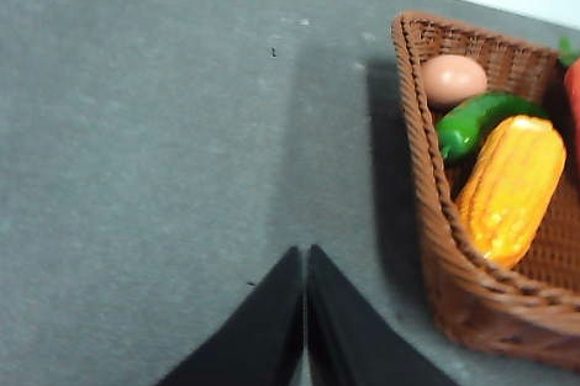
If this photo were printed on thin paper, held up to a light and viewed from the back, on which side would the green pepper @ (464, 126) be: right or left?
left
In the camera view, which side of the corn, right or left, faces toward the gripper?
left
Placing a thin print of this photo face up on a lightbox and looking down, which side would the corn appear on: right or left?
right
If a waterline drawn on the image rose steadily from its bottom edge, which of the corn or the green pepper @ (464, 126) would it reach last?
the green pepper
